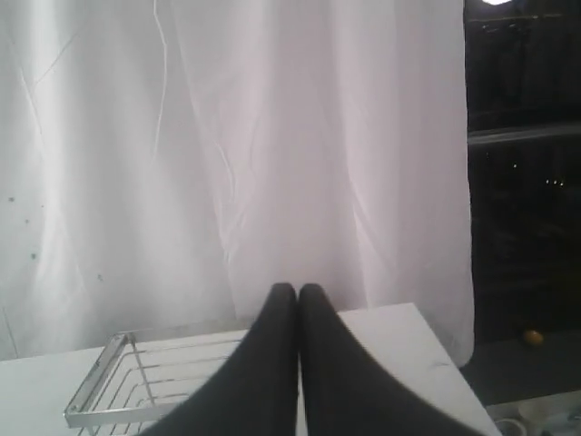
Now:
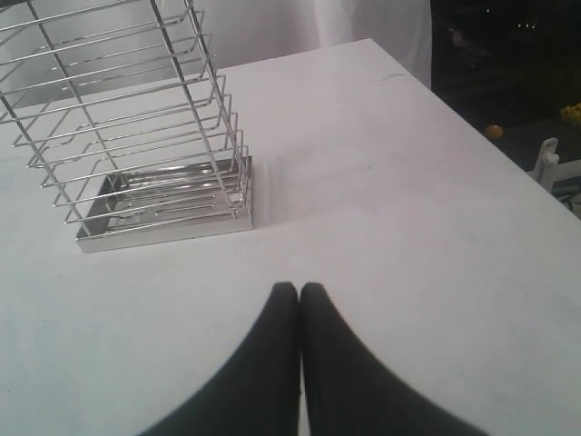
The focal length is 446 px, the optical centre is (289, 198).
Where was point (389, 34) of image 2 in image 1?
[430, 296]
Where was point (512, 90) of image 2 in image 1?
[548, 290]
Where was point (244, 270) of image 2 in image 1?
out of view
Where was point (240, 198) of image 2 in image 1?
out of view
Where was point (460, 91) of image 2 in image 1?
[495, 285]
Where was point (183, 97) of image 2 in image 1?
hidden
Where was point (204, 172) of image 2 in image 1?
out of view
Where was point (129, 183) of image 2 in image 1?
out of view
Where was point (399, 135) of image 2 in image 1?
out of view
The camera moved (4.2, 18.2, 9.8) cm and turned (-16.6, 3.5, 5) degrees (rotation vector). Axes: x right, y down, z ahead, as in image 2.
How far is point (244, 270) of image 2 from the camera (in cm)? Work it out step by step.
Same point in image 1: out of view, so can't triangulate
Estimated depth ≈ 34.5 cm
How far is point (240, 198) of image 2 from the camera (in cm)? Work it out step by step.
Same point in image 1: out of view, so can't triangulate
Estimated depth ≈ 40.8 cm
